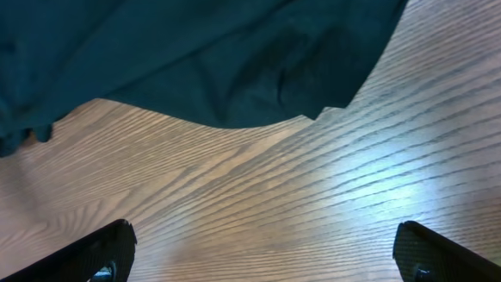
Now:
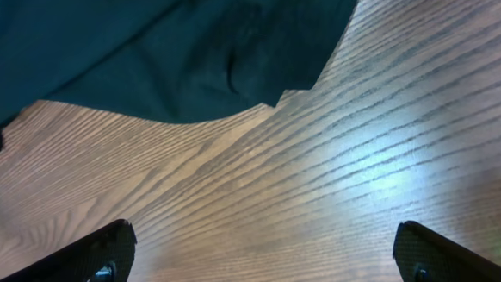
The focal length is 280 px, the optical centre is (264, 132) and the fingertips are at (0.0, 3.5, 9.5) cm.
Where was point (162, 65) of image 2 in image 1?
[215, 78]
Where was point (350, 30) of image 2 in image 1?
[382, 62]
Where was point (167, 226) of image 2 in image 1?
[193, 221]
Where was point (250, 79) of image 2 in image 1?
[297, 95]
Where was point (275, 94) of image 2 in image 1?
[317, 109]
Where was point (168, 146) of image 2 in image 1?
[207, 147]
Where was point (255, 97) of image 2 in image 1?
[298, 110]
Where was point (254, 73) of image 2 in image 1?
[301, 91]
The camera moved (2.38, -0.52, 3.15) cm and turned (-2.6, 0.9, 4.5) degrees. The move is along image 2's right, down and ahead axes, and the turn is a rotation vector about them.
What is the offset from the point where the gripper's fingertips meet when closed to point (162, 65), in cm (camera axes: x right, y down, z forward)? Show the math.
In image 1: (215, 78)
Lens distortion: small
With the camera's turn undone = (215, 78) rotated by (2.6, -0.9, -4.5) degrees = (205, 69)
Parallax in x = 205 - 162 = 43 px
Pixels from centre = 205 - 264 = -59 px
Depth = (focal length · move right - pixels from centre · move ahead) / parallax = (280 · 2.38 - (-59) · 3.15) / 43 = (666.4 - (-185.85)) / 43 = 852.25 / 43 = 19.8 cm
Right of the camera = (x - centre x) · depth / focal length = (162 - 264) · 19.8 / 280 = -7.2 cm
Down from the camera = (y - centre y) · depth / focal length = (65 - 132) · 19.8 / 280 = -4.7 cm
From the fingertips = (right, down, depth) - fingertips = (-7.2, -4.7, 19.8) - (0.0, 3.5, 9.5) = (-7.2, -8.2, 10.3) cm
Is that point where the fingertips would close? no
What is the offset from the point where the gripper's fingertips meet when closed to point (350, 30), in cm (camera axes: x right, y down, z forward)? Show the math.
In image 1: (382, 62)
Lens distortion: small
With the camera's turn undone = (382, 62) rotated by (2.6, -0.9, -4.5) degrees = (372, 40)
Parallax in x = 372 - 350 = 22 px
Pixels from centre = 372 - 264 = 108 px
Depth = (focal length · move right - pixels from centre · move ahead) / parallax = (280 · 2.38 - 108 · 3.15) / 22 = (666.4 - 340.2) / 22 = 326.2 / 22 = 14.8 cm
Right of the camera = (x - centre x) · depth / focal length = (350 - 264) · 14.8 / 280 = 4.5 cm
Down from the camera = (y - centre y) · depth / focal length = (30 - 132) · 14.8 / 280 = -5.4 cm
From the fingertips = (right, down, depth) - fingertips = (4.5, -5.4, 14.8) - (0.0, 3.5, 9.5) = (4.5, -8.9, 5.3) cm
Is that point where the fingertips would close? no
